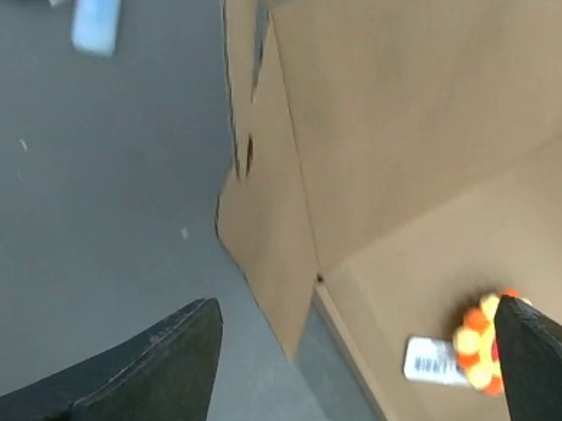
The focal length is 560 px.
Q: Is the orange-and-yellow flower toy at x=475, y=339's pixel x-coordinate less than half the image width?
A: No.
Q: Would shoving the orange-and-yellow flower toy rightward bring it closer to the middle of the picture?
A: No.
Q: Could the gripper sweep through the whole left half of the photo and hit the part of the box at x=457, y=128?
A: No.
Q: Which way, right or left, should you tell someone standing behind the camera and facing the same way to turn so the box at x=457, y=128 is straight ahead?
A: Right.
